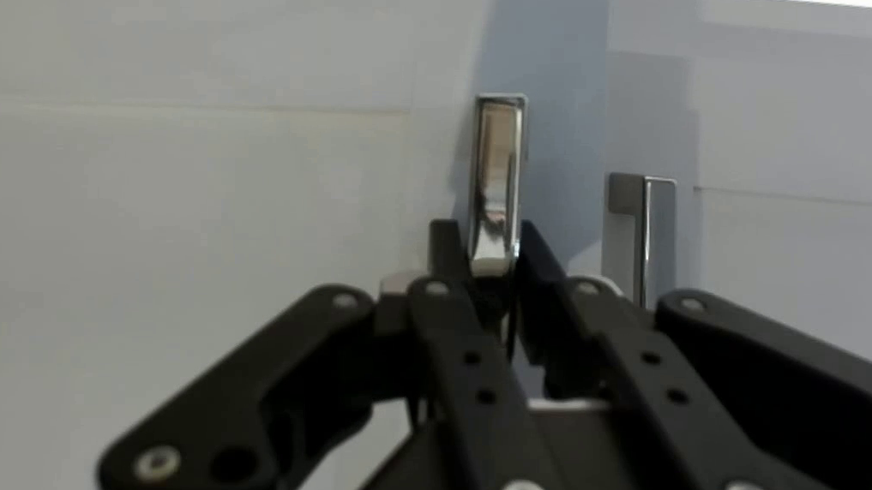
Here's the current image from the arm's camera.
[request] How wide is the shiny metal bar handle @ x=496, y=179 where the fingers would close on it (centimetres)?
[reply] About 1.1 centimetres
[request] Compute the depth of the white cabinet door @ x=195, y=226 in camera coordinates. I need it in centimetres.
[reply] About 25.6 centimetres
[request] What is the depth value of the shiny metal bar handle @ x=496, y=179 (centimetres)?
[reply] About 14.8 centimetres
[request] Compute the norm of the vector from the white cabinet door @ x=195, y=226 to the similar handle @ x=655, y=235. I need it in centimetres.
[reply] About 18.6 centimetres
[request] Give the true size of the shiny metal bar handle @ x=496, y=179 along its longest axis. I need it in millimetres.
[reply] About 43 millimetres
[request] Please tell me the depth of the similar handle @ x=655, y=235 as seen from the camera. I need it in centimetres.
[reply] About 25.4 centimetres
